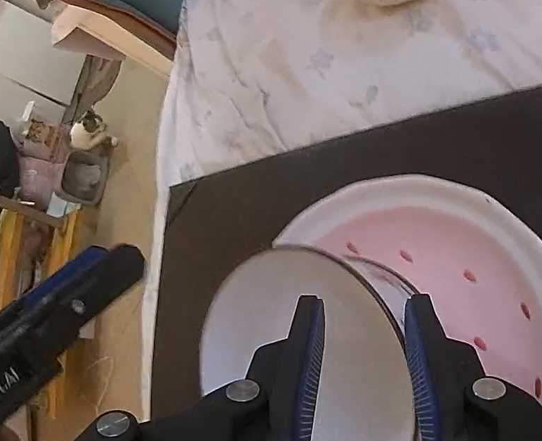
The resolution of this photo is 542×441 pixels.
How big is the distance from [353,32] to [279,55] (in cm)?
8.0

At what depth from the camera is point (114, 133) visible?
5.862 ft

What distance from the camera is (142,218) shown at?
139.1 cm

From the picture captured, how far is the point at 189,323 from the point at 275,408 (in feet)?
0.970

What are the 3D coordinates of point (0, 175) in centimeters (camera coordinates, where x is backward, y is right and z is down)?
(-177.2, -131.5, -18.8)

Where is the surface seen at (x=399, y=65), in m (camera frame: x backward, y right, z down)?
(-0.292, 0.091, -0.114)

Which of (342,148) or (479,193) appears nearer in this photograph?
(479,193)

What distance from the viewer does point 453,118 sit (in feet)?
0.826

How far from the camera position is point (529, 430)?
0.060m

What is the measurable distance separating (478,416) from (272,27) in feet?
1.331

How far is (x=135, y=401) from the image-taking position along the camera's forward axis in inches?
47.53

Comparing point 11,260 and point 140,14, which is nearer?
point 140,14

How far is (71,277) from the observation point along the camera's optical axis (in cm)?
14.3

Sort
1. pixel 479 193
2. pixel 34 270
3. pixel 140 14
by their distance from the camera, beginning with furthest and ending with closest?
pixel 34 270 → pixel 140 14 → pixel 479 193

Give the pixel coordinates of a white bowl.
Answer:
[349,406]

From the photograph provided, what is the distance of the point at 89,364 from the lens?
1443 mm

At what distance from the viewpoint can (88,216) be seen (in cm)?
162.9

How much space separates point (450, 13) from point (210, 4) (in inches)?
12.41
